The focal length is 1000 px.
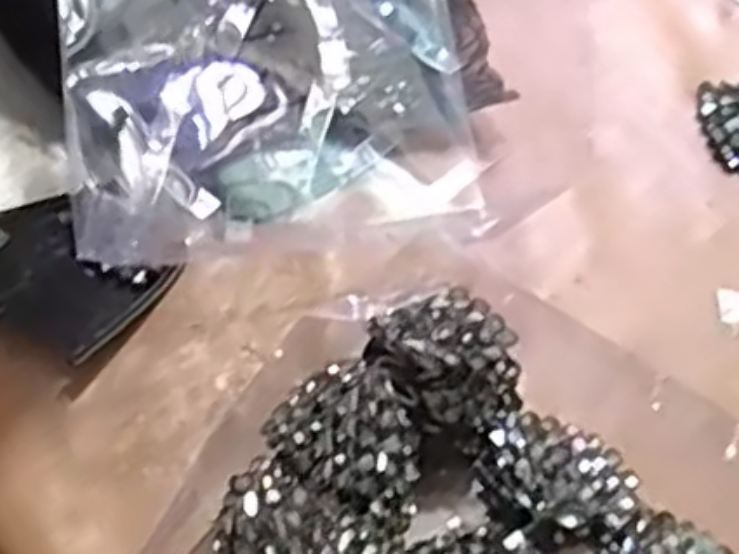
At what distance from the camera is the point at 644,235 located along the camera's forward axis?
47.3cm

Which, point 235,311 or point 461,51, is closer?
point 235,311

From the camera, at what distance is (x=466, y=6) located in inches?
19.18

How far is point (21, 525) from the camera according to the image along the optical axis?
38.8 centimetres

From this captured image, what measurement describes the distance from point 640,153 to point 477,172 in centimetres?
8.5

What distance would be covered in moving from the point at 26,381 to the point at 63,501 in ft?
0.166

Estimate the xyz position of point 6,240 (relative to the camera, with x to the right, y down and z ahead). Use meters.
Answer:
(-0.162, -0.016, 0.431)

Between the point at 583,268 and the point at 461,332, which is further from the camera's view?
the point at 583,268

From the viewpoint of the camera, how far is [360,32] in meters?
0.458

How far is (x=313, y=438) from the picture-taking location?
1.142 ft

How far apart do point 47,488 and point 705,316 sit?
0.289m

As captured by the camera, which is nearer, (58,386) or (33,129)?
(58,386)

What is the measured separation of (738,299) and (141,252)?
0.859ft

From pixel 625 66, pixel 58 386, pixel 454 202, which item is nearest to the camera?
pixel 58 386

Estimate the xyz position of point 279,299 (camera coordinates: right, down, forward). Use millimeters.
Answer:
(-40, 10, 434)

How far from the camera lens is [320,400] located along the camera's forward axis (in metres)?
0.352

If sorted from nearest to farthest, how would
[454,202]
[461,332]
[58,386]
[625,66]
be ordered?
1. [461,332]
2. [58,386]
3. [454,202]
4. [625,66]

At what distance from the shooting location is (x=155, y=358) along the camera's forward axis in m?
0.416

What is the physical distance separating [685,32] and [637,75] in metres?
0.050

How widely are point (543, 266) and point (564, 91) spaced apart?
0.098 meters

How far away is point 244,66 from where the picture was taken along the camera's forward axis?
431 millimetres

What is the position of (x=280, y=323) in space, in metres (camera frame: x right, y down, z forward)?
(-0.039, 0.020, 0.432)

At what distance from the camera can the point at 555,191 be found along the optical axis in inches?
18.69
